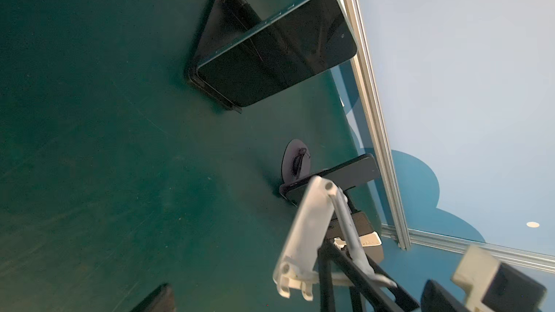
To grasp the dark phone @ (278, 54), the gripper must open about 66 mm.
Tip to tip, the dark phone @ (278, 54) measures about 145 mm.
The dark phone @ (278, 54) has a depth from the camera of 219 mm.
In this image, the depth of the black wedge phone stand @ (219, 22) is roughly 269 mm.
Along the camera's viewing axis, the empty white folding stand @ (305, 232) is 248 mm out.
